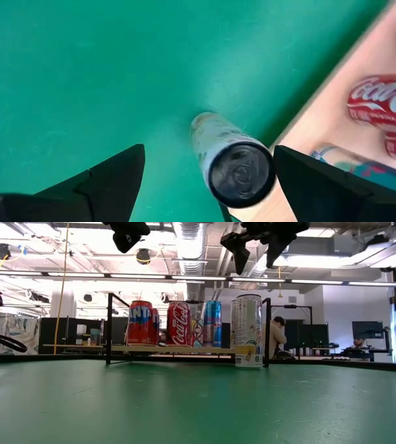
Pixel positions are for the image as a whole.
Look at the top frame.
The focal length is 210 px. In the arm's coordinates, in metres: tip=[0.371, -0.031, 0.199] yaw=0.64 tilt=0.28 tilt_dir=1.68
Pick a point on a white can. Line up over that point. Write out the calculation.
White can: at (239, 170)
Where the gripper would land: (178, 115)
Offset right in the image ~ 0.036 m
Offset up in the image ~ -0.029 m
Image right, in the arm's axes = (cos(yaw), sin(yaw)) = (cos(0.64), sin(0.64)) = (0.802, 0.597)
Image up, in the arm's axes = (-sin(yaw), cos(yaw)) = (-0.597, 0.802)
Move = offset right * image right + offset up * image up = 0.036 * (0.802, 0.597) + (-0.029) * (-0.597, 0.802) = (0.046, -0.002) m
New position = tip + move = (0.371, -0.031) + (0.046, -0.002) = (0.417, -0.033) m
Distance to move = sqrt(0.046**2 + (-0.002)**2) = 0.046 m
Lined up before moving (within 0.02 m)? 0.046 >= 0.02, so no
